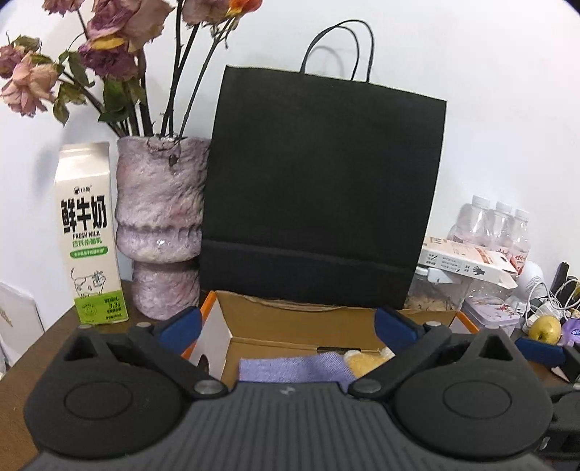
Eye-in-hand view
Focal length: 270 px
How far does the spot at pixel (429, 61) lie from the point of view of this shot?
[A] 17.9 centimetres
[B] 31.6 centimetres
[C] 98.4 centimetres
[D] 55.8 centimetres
[B] 31.6 centimetres
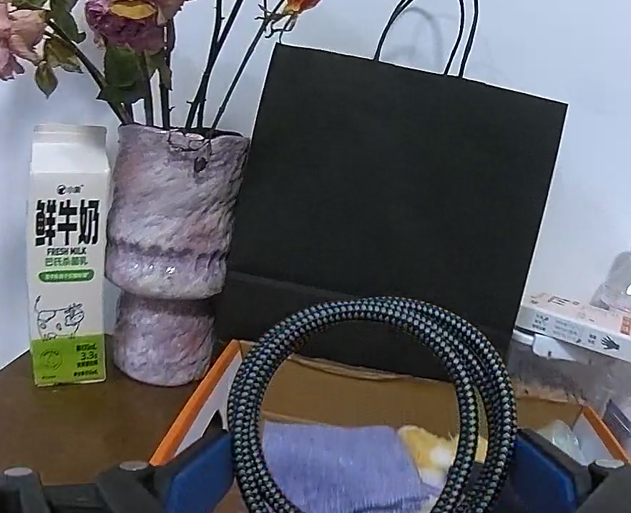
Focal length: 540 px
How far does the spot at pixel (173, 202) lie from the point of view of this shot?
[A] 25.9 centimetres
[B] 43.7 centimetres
[B] 43.7 centimetres
